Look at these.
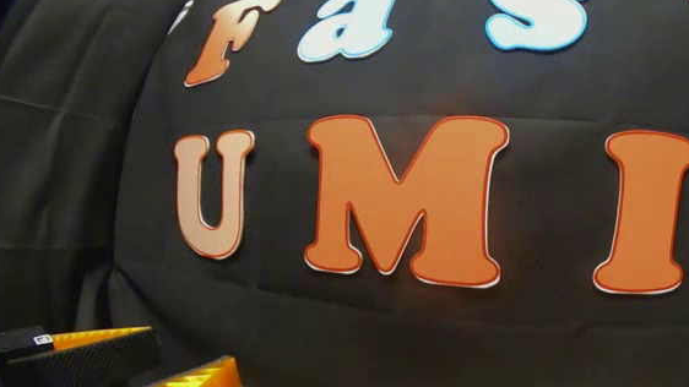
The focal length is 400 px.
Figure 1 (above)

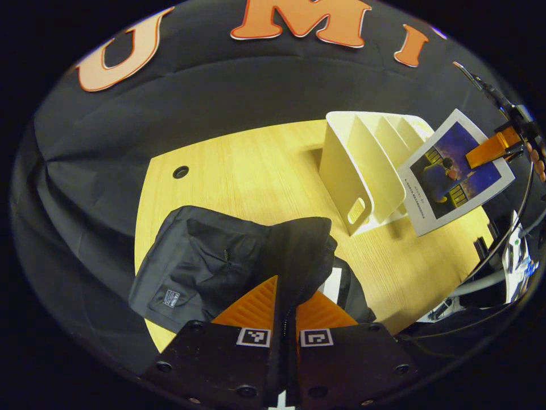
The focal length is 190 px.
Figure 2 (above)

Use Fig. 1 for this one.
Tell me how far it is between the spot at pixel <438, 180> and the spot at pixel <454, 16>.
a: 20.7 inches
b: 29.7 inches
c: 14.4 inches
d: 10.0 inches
c
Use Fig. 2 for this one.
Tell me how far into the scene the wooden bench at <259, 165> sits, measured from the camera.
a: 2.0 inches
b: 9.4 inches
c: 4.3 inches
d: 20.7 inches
d
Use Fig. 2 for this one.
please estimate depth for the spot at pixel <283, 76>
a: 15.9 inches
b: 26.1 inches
a
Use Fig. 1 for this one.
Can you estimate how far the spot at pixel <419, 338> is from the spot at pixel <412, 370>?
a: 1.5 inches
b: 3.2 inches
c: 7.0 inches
b
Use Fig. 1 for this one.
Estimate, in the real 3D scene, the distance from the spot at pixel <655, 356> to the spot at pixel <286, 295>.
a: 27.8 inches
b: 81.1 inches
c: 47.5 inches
a
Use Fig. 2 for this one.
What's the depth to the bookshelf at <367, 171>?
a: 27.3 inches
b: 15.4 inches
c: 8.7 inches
b
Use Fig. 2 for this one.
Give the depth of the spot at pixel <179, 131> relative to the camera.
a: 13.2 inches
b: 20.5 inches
b
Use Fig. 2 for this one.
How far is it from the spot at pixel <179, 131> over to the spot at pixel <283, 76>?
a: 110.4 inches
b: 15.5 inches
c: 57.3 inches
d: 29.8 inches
b
